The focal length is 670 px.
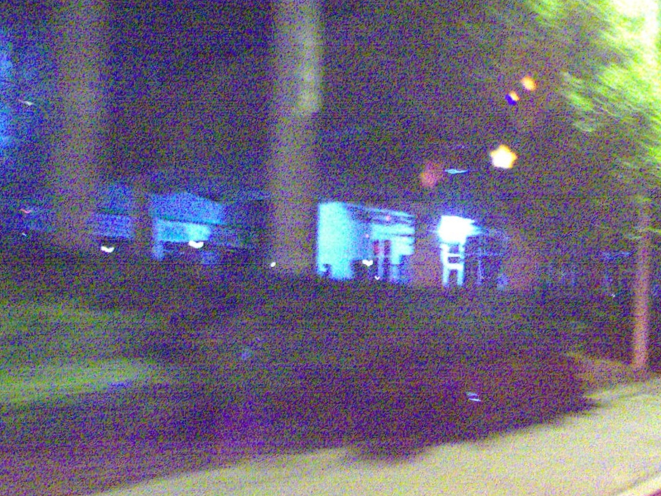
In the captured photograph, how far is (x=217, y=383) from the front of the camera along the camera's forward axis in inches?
237

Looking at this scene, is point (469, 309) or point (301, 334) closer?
point (301, 334)

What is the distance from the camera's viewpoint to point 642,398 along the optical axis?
9.27 metres

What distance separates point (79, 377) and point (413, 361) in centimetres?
454

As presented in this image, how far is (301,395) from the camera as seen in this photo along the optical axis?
666 cm

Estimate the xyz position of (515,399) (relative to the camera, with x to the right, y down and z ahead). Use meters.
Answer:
(2.33, 1.85, 8.55)

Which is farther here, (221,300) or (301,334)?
(221,300)

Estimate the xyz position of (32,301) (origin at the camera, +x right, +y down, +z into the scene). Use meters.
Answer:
(-2.86, 0.49, 6.29)

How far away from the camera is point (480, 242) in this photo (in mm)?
10089

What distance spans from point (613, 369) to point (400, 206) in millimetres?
4280

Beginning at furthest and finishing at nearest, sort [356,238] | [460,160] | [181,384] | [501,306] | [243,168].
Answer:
[356,238] → [243,168] → [501,306] → [460,160] → [181,384]

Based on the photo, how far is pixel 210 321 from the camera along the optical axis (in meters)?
8.01

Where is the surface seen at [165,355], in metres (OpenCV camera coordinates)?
(-1.67, 1.05, 6.69)

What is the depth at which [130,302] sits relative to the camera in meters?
7.43

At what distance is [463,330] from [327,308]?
1878mm

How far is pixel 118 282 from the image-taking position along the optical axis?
7.31m

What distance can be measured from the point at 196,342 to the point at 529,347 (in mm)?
6265

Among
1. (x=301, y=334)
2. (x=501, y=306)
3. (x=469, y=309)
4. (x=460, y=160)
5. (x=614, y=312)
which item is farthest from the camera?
(x=614, y=312)

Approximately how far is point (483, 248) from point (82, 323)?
7.17 meters

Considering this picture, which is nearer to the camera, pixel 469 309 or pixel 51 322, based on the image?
pixel 51 322

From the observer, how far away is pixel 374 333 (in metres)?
8.46

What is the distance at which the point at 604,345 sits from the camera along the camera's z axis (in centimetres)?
1259

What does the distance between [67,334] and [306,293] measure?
3.92 metres
